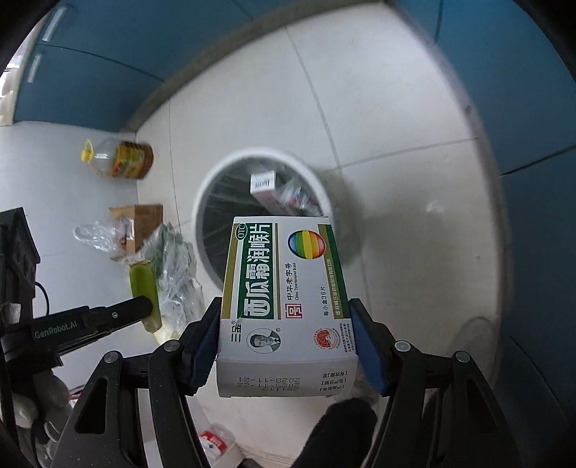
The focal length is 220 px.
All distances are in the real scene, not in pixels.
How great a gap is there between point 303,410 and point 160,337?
630 mm

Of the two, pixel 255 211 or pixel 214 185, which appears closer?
pixel 214 185

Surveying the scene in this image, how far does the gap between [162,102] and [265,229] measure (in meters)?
1.050

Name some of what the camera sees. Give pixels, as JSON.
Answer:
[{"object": "stalk", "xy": [143, 292]}]

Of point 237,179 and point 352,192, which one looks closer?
point 237,179

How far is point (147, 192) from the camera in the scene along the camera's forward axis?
33.47 inches

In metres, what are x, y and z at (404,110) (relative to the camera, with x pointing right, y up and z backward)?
(0.298, 0.338, -0.425)

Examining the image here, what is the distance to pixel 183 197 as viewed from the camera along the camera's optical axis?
747 millimetres

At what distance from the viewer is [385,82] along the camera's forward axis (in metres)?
0.429

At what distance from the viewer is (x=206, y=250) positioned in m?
0.385

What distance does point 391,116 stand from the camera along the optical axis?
44.2 cm

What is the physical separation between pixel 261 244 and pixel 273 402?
0.814 m

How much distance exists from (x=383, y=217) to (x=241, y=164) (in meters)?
0.345

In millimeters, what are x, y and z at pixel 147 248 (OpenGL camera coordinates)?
(-503, -12, -698)

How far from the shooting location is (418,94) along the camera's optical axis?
39.9 centimetres

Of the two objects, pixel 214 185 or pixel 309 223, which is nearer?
pixel 309 223

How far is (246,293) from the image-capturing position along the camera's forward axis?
11.4 cm

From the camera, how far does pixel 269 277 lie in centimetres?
12.3
